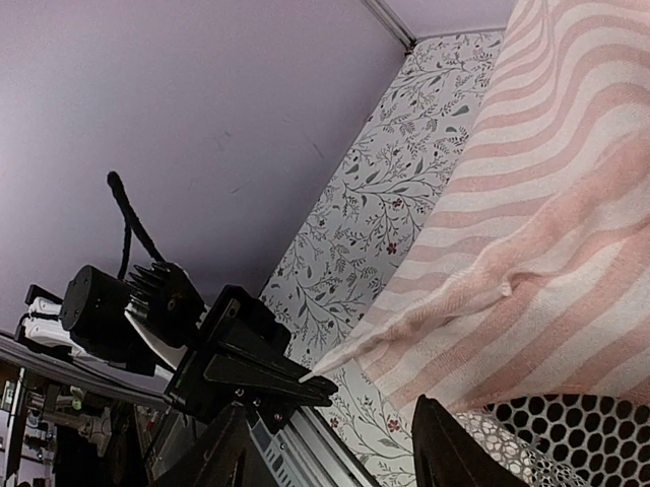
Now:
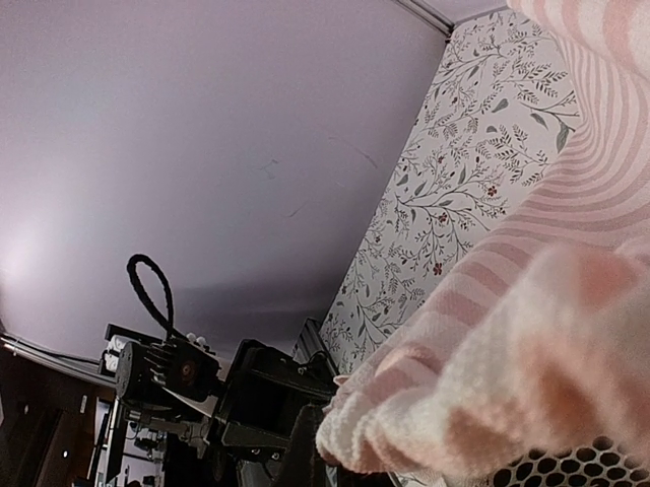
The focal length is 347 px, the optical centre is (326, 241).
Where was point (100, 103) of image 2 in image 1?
[64, 38]
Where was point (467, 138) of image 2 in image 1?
[425, 135]
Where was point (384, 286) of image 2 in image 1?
[329, 267]
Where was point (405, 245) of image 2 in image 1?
[354, 227]
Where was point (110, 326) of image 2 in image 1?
[32, 287]
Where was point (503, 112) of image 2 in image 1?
[463, 116]
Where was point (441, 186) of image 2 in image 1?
[395, 175]
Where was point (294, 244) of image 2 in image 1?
[232, 221]
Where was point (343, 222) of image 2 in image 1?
[283, 206]
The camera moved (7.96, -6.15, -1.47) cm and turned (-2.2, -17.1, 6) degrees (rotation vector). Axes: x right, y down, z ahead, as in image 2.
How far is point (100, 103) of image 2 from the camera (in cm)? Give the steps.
Same point in image 1: (64, 38)
Lens distortion: too large to triangulate
Depth ≈ 50.9 cm
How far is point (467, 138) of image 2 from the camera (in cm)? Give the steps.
Same point in image 1: (425, 135)
Lens distortion: too large to triangulate
Depth ≈ 46.9 cm
